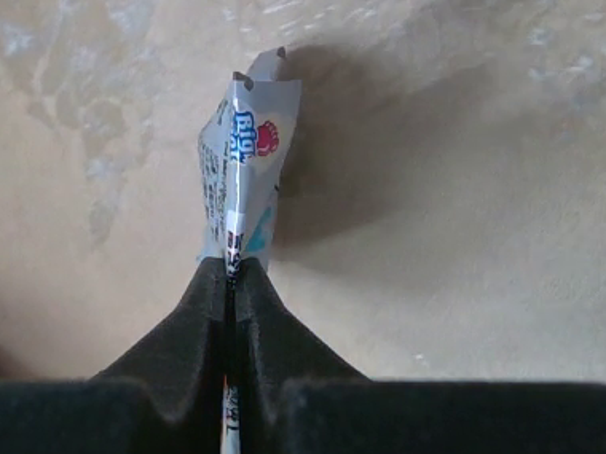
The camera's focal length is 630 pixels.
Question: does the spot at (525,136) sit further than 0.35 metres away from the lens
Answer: No.

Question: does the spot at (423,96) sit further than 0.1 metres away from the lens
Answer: Yes.

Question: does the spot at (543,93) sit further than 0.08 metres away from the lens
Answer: Yes.

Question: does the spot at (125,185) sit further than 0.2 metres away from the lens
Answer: Yes.

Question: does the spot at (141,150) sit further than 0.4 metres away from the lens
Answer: No.

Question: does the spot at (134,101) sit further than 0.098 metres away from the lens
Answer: Yes.

